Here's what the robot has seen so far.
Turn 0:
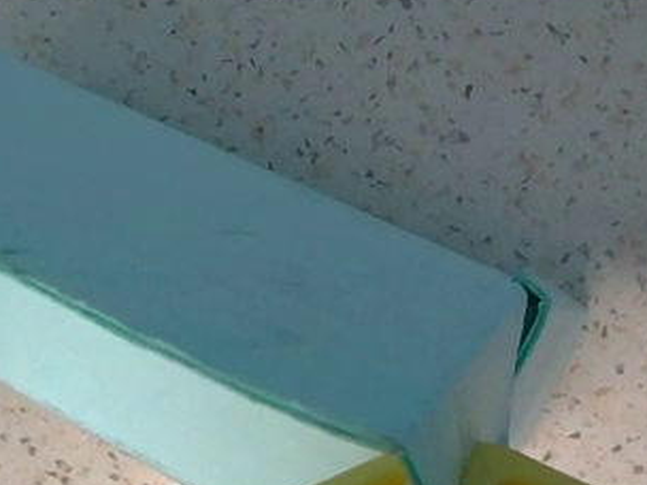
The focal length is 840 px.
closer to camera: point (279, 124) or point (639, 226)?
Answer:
point (639, 226)
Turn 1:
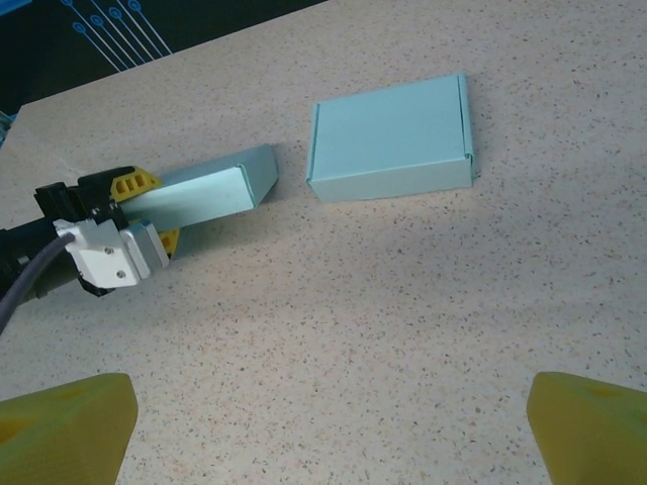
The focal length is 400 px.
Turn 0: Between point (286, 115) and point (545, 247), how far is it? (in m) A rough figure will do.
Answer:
0.08m
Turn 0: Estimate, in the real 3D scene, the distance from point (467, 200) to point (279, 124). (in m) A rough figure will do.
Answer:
0.05m
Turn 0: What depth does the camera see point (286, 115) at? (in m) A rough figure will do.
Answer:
0.22m
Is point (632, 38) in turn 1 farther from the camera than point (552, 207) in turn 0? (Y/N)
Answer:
Y
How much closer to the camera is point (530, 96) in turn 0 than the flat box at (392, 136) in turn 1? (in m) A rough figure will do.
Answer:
0.17m
